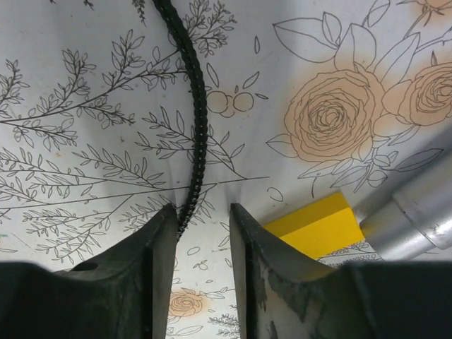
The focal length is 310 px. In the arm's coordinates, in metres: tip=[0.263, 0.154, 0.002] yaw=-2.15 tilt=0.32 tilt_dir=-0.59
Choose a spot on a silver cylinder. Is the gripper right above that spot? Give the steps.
Silver cylinder: pixel (443, 206)
Spot straight below the gripper: (202, 208)
Gap right in the image ≈ 0.098 m
Gap up in the image ≈ 0.018 m
Image right, in the arm's axes = (cos(yaw), sin(yaw)) = (cos(-2.15), sin(-2.15)) = (-0.547, -0.837)
Image up, in the arm's axes = (-sin(yaw), cos(yaw)) = (0.837, -0.547)
Move = gap right · image right + gap up · image up = 0.098 · (-0.547, -0.837) + 0.018 · (0.837, -0.547) = (-0.039, -0.092) m
Target = tip + move = (0.263, 0.154) + (-0.039, -0.092) = (0.224, 0.062) m
Length of the move = √((-0.039)² + (-0.092)²) = 0.100 m
Lined up (within 0.02 m)? 0.100 ≥ 0.02, so no
